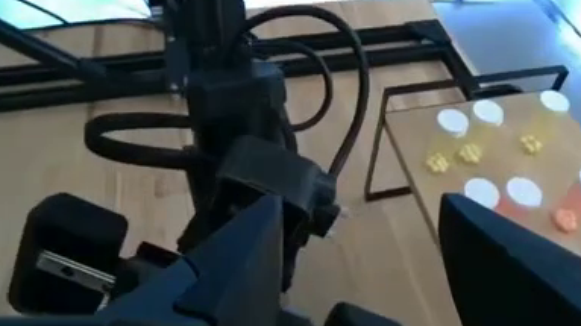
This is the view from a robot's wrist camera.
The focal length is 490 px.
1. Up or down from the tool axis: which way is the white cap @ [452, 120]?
Down.
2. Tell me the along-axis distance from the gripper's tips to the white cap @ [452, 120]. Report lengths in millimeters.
294 mm.
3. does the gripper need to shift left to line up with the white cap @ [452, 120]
No.
